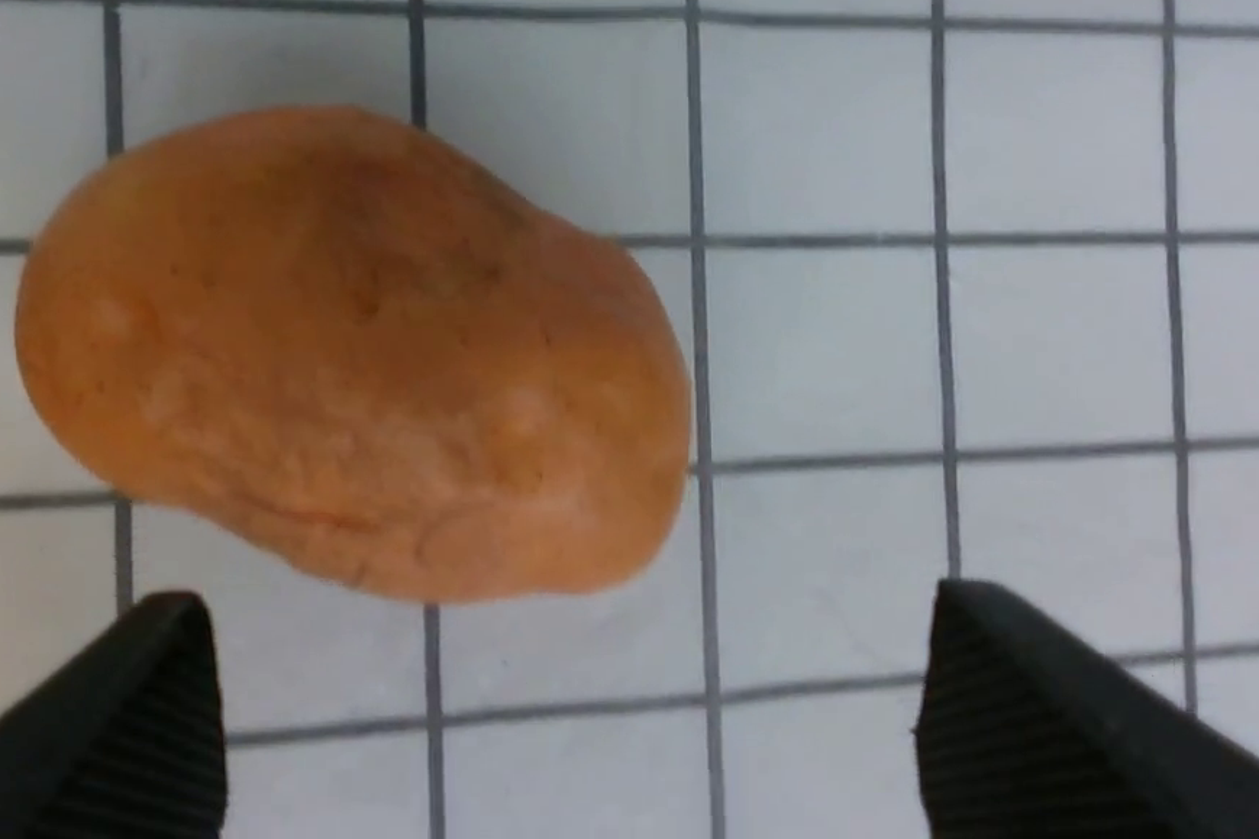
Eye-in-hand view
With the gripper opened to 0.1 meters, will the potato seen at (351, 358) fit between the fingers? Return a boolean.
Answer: True
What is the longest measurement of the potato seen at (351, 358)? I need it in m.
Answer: Around 0.090 meters
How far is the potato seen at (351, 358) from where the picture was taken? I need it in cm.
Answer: Around 15.5 centimeters
